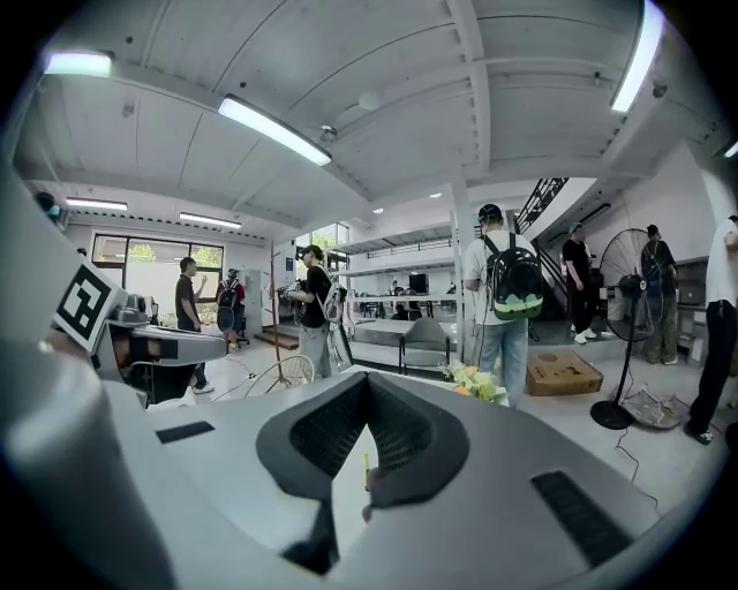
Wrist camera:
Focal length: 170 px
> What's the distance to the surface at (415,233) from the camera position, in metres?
2.168m
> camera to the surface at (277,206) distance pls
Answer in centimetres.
307.8cm
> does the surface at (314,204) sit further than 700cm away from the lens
No
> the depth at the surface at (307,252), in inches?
62.6in
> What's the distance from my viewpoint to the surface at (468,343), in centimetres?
194.2cm
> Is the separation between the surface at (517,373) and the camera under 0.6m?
No
